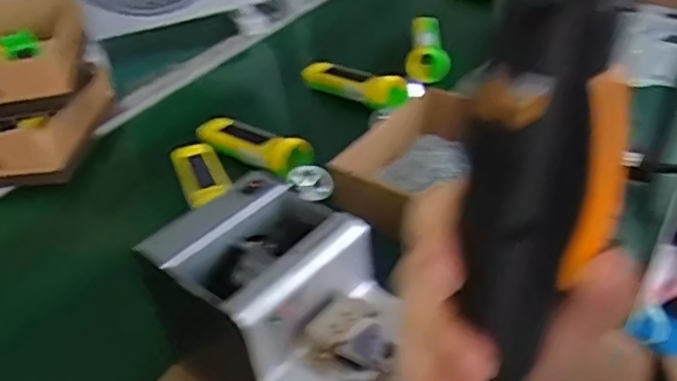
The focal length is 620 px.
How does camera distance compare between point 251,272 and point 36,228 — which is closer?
point 251,272

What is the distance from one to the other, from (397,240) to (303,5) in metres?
0.665

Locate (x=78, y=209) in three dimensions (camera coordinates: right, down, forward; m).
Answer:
(-0.377, 0.029, 0.918)

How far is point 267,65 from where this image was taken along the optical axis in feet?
3.835

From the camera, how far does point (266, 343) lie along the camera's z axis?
1.332 ft

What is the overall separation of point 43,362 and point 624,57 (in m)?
1.025

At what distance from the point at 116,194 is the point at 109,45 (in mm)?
275

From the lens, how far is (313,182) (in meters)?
0.730

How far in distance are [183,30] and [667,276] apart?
1101 mm

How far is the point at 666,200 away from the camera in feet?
2.169

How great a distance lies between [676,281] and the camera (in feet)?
4.221

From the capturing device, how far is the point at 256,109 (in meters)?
1.216

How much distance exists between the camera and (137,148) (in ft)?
3.081

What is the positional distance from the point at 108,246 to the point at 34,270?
109 mm

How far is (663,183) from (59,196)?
793mm

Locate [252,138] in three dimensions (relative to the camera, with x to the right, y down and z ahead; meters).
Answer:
(-0.108, -0.065, 0.791)

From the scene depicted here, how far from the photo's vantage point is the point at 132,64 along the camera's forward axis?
106.4 centimetres

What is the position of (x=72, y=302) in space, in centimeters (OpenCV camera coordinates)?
(-41.1, 17.4, 96.7)

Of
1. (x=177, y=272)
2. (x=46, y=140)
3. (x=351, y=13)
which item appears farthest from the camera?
(x=351, y=13)

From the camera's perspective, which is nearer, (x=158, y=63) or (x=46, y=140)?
(x=46, y=140)

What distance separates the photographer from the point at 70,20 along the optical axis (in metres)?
0.859

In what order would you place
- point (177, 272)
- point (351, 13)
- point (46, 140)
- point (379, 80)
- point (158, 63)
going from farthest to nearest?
point (351, 13), point (158, 63), point (379, 80), point (46, 140), point (177, 272)

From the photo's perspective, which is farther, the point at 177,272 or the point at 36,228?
the point at 36,228
